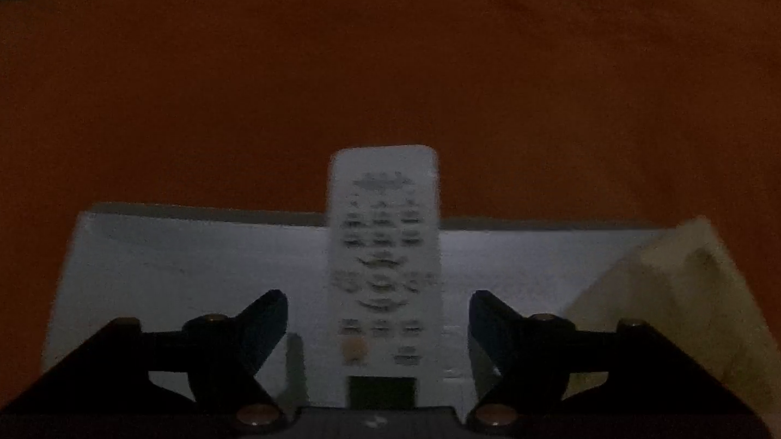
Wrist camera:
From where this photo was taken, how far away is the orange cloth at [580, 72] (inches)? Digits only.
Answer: 9.9
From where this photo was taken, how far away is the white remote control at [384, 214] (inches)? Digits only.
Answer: 6.5
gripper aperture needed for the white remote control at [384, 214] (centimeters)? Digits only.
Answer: 4.4
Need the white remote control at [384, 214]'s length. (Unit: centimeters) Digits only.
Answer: 9.5
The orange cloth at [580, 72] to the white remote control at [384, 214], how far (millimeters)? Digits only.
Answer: 188
